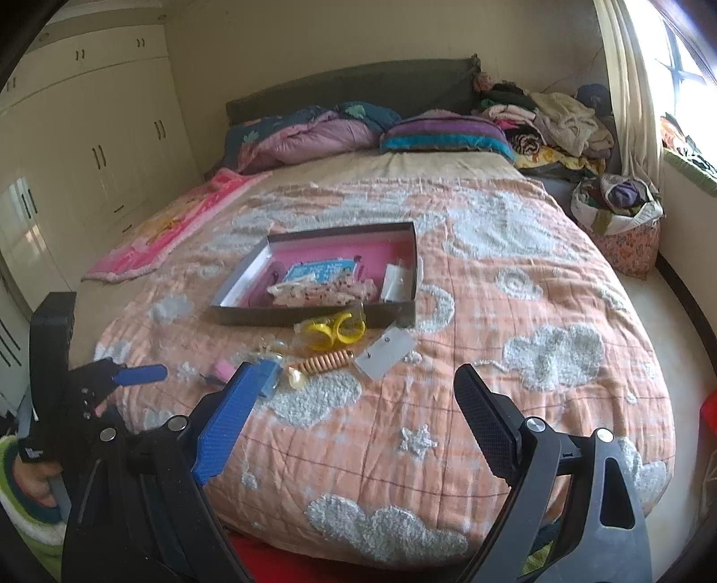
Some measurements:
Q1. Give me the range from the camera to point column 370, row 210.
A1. 24.5 inches

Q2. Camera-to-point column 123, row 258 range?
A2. 30.7 inches

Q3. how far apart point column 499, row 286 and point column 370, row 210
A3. 14.5 inches

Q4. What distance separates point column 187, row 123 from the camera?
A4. 85.0 inches

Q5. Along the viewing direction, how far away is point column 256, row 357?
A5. 13.2 inches

